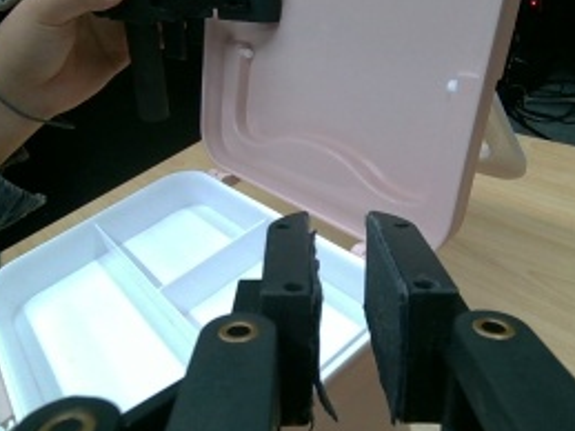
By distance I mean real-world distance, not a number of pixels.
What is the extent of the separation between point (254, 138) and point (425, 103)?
147 mm

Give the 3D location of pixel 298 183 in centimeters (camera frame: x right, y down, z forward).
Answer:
(0.8, -2.2, 32.4)

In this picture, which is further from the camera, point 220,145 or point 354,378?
point 220,145

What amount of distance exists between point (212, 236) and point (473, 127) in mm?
176

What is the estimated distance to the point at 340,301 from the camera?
0.797 ft

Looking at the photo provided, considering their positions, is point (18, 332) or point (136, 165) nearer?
point (18, 332)

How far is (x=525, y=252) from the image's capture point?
38.5 cm

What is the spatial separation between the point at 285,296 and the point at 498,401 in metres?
0.032

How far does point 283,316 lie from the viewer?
74mm

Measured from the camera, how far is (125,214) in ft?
1.104

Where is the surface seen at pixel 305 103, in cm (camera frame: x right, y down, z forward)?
(1.2, -7.2, 31.1)

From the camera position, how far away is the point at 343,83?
0.283m

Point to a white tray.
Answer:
(14, 318)

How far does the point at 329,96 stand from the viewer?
293mm

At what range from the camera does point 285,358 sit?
2.96 inches

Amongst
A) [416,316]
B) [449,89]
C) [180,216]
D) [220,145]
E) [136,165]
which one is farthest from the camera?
[136,165]

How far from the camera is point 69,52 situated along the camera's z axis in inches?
13.08

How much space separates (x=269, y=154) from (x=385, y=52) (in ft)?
0.385
